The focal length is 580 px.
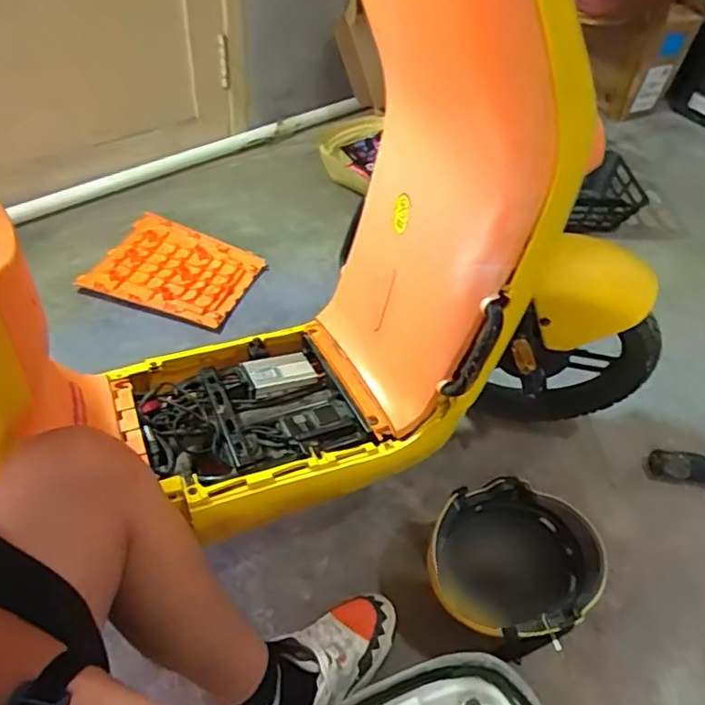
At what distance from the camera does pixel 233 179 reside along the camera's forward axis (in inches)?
58.29

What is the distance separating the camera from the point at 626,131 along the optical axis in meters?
1.80

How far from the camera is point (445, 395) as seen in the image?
74.9 centimetres

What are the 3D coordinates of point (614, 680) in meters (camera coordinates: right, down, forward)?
(0.381, 0.477, 0.828)

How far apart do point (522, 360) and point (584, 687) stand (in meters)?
0.48

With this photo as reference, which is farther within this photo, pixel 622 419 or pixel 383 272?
pixel 622 419

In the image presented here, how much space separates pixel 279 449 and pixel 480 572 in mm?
374

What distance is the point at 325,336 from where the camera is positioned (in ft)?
2.99

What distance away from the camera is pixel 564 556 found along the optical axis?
876mm

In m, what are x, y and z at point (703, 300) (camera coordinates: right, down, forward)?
(0.794, -0.118, 1.295)

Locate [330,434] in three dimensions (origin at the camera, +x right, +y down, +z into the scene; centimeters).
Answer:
(-3.0, 11.1, 78.0)

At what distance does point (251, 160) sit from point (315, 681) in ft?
4.16

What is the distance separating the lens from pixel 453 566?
0.88m

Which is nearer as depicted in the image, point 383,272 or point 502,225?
point 502,225

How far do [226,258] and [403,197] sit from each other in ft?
2.19

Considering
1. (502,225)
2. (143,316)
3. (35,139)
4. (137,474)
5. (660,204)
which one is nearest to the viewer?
(137,474)

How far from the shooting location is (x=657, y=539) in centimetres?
98.4

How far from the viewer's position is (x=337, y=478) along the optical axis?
0.73 m

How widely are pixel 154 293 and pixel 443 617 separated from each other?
0.83 m

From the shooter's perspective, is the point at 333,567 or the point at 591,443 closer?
the point at 333,567

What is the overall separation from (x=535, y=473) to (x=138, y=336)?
2.695 ft

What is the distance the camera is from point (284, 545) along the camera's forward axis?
3.025 feet

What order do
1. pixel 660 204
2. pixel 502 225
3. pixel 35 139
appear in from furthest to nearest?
pixel 660 204 → pixel 35 139 → pixel 502 225
